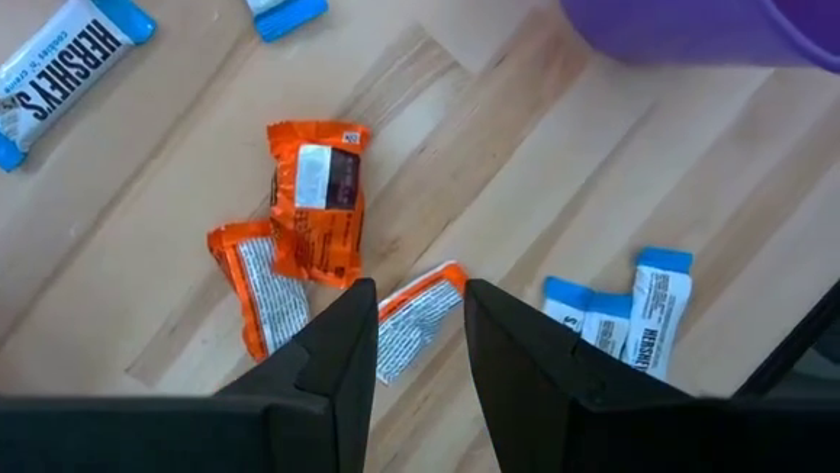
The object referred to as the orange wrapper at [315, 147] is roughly 3.1 inches long.
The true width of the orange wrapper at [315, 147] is 1.7 inches.
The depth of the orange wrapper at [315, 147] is 8.6 inches.
